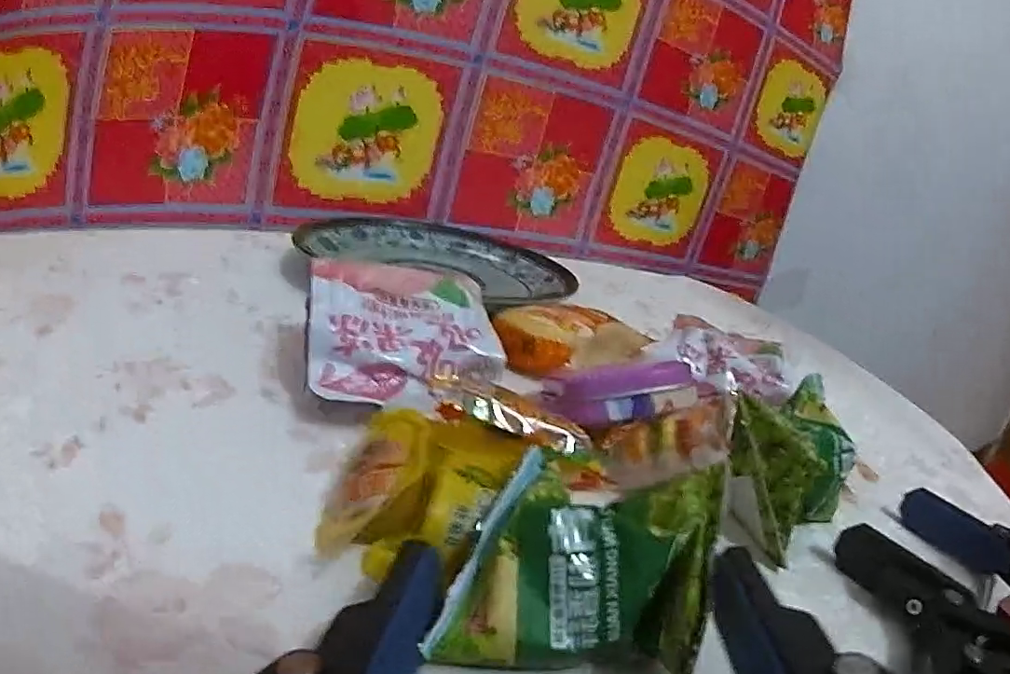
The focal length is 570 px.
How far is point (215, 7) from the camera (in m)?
0.26
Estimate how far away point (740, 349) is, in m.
0.26
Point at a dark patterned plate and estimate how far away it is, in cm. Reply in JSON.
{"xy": [510, 273], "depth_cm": 37.5}
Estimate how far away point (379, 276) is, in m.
0.20
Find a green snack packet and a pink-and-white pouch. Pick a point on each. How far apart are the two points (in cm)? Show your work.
Green snack packet: at (773, 459), depth ≈ 17.1 cm
Pink-and-white pouch: at (386, 328), depth ≈ 18.2 cm
Difference in the image plane ≈ 13.2 cm
Depth difference = 18.2 − 17.1 = 1.1 cm
Total distance = √(difference in the image plane² + depth difference²) = √(13.2² + 1.1²) = 13.2 cm
